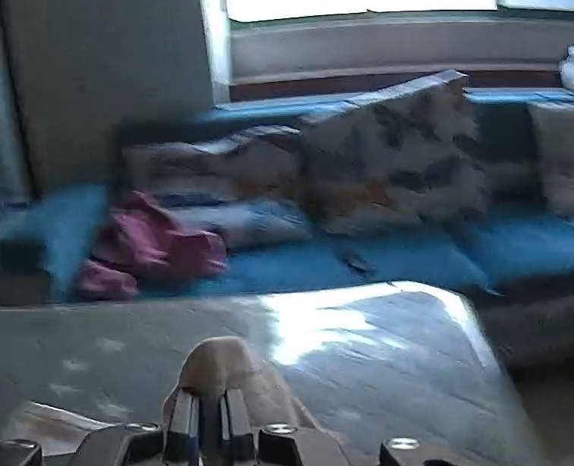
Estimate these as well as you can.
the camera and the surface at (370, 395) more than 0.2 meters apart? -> yes
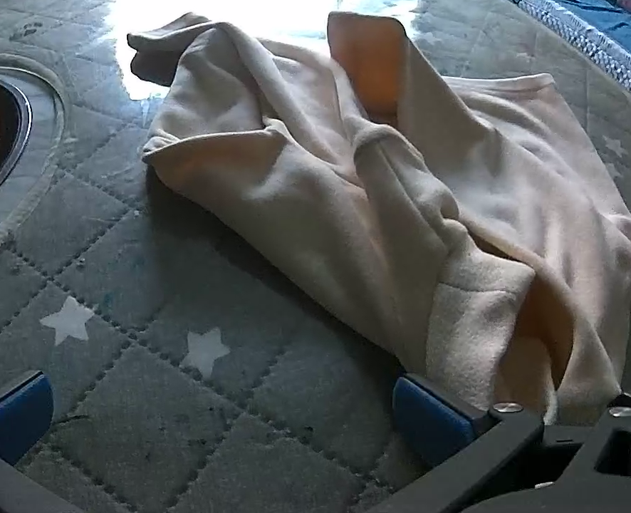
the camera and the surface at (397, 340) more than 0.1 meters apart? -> yes
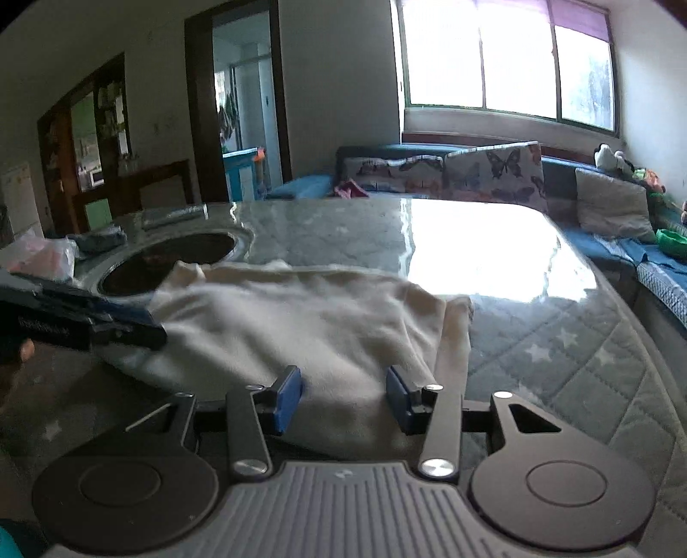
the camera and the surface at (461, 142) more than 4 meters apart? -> no
